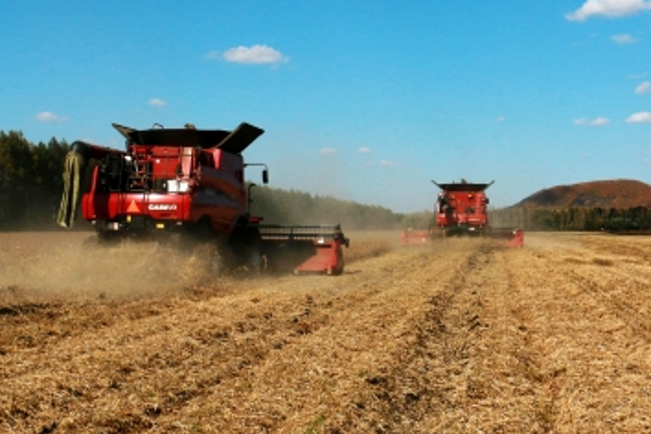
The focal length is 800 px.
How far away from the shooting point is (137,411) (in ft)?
20.5

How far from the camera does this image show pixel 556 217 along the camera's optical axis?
76286mm

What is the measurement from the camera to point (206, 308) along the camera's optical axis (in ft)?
40.2

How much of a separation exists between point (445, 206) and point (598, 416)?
2941 centimetres

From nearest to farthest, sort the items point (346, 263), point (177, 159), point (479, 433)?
1. point (479, 433)
2. point (177, 159)
3. point (346, 263)

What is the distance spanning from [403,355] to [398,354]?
0.23ft

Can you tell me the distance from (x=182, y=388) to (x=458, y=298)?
791 cm

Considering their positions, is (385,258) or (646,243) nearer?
(385,258)

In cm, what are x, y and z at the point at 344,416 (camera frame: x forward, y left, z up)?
(609, -15, -149)

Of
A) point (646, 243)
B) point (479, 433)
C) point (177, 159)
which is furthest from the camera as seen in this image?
point (646, 243)

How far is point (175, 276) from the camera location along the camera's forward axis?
615 inches

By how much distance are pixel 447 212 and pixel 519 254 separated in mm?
7581

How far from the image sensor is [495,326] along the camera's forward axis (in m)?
10.8

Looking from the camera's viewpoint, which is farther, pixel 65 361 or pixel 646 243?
pixel 646 243

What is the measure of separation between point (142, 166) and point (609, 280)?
1006 cm

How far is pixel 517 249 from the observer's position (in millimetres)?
32167

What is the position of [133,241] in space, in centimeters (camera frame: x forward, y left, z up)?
(1580, 371, -47)

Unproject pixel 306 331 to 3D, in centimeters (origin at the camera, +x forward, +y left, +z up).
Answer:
(1031, 24, -146)

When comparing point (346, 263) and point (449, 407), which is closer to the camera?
point (449, 407)

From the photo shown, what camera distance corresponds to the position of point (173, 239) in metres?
15.7

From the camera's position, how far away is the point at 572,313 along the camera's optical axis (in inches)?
468

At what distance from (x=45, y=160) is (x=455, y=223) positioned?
4231 cm

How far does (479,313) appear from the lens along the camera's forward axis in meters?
12.2
